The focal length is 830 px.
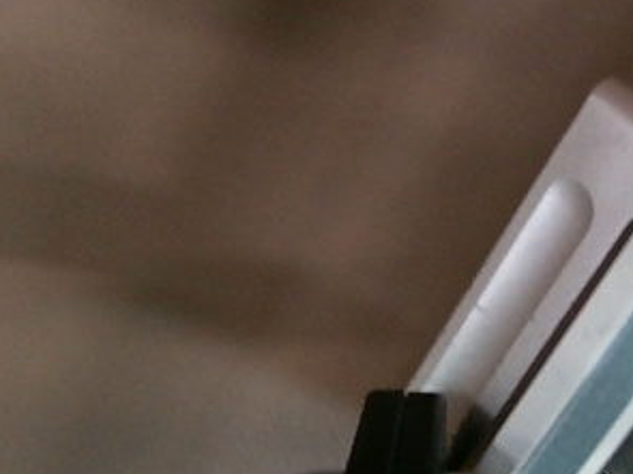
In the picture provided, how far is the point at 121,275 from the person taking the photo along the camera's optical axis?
214 millimetres

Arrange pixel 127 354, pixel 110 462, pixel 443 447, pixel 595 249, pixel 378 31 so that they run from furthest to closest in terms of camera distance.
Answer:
pixel 110 462 > pixel 127 354 > pixel 378 31 > pixel 595 249 > pixel 443 447

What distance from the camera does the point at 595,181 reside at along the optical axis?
158 mm

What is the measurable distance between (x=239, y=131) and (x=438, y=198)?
58 millimetres

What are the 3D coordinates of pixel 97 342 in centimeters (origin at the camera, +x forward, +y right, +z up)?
(22.4, -5.3, -2.5)

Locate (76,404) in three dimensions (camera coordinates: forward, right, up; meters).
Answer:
(0.235, -0.061, -0.043)

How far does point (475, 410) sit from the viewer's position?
0.526 feet

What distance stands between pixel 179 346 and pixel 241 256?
32 mm

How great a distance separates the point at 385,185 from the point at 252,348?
0.197 ft

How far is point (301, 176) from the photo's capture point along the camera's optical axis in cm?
20.8

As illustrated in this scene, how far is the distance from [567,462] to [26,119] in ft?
0.420

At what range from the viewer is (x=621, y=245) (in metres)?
0.149

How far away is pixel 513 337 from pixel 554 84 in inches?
2.94

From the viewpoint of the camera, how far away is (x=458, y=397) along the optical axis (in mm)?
176

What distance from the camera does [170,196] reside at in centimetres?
20.3

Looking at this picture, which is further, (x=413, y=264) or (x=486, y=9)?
(x=413, y=264)

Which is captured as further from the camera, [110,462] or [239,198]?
[110,462]

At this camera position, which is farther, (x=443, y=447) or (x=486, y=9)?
(x=486, y=9)

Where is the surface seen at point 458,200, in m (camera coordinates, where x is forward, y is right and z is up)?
(0.223, 0.039, 0.010)

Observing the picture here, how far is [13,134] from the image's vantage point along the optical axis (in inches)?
7.30

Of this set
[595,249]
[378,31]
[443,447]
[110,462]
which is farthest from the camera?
[110,462]

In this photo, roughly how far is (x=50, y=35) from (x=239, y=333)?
0.312 ft

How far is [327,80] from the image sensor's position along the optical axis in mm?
193
